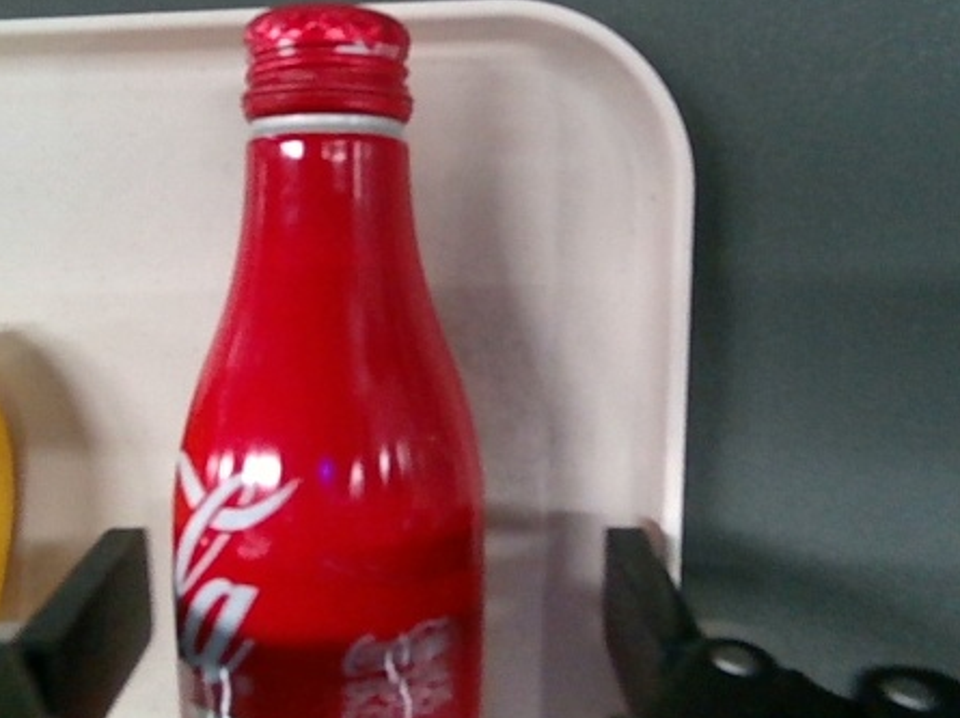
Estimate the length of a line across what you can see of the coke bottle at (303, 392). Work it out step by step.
Actual size: about 4.3 cm
Opposite edges: (197, 392), (462, 392)
Apparent size = 462 - 197 = 265 px
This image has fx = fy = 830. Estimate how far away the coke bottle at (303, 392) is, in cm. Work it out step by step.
Depth = focal length * actual size / apparent size = 830 * 4.3 / 265 = 13.5 cm
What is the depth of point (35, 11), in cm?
19.0
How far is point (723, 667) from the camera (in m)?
0.095
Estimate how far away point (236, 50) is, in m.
0.179
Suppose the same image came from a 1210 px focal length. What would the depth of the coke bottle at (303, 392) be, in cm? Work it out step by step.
Depth = focal length * actual size / apparent size = 1210 * 4.3 / 265 = 19.6 cm
